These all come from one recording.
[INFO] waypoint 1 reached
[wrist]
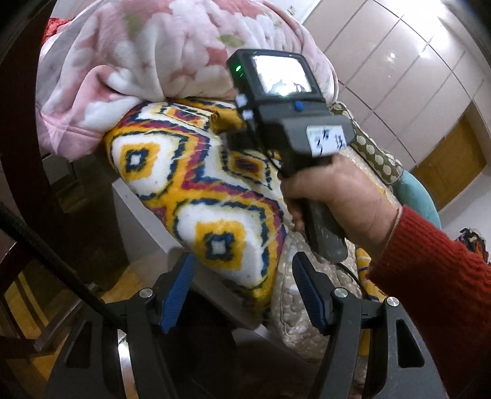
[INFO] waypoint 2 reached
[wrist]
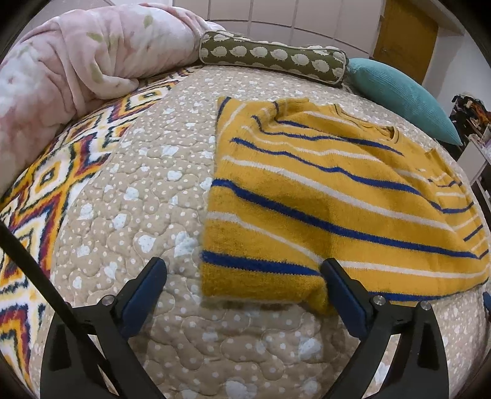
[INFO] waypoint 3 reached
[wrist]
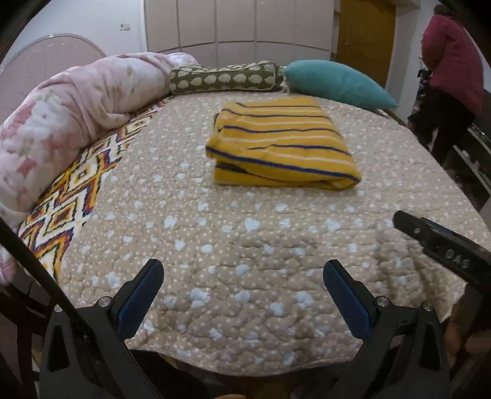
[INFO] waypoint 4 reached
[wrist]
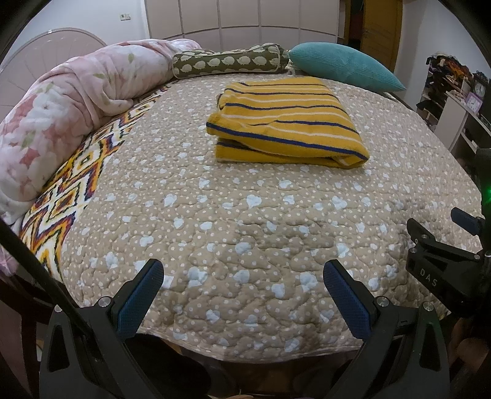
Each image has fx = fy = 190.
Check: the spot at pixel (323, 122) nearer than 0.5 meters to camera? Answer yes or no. yes
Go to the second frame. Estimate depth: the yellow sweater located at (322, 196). Roughly 0.102 meters from the viewpoint.
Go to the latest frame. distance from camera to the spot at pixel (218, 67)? Estimated at 0.527 meters.
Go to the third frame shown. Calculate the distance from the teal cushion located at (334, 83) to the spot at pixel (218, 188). About 0.552 meters, straight-line.
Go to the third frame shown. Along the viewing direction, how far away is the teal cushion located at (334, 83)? It's roughly 0.473 meters from the lens.
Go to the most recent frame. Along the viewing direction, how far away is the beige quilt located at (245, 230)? The beige quilt located at (245, 230) sits about 0.180 meters away.
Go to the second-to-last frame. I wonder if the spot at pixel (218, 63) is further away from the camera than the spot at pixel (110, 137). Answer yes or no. yes
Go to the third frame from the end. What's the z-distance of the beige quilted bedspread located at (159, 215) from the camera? Close to 0.127 meters.
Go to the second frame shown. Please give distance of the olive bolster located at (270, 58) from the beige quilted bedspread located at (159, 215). Estimated: 0.471 meters.
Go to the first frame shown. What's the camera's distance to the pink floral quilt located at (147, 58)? Around 0.159 meters.
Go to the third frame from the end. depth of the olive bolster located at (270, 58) Looks like 0.371 meters.
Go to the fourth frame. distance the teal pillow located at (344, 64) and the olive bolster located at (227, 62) I'd say 0.390 meters.
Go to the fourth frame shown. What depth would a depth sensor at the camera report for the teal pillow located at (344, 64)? The teal pillow located at (344, 64) sits about 0.415 meters away.
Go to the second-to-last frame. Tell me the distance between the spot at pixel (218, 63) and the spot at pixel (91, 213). Estimated: 2.237 meters.
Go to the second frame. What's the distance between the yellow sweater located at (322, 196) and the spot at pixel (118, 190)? I'd say 0.156 meters.
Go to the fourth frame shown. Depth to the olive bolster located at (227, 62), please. Close to 0.505 meters.
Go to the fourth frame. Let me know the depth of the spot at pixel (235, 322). The depth is 0.132 meters.
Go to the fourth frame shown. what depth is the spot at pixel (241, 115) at It's 0.247 meters away.
